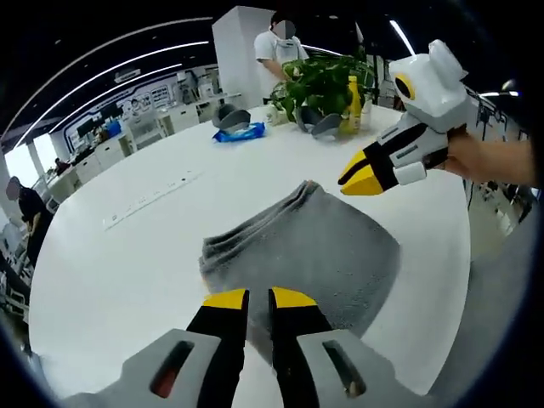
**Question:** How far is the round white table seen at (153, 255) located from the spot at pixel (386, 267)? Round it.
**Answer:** 33cm.

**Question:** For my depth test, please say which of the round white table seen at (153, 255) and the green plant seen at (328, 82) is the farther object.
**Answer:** The green plant.

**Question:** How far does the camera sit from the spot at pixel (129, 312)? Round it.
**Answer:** 16cm.

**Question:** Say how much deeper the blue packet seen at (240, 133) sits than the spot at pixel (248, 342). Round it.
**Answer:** 42cm.

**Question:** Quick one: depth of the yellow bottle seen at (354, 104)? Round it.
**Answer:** 46cm.

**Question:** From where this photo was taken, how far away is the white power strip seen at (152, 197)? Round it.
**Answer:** 37cm.

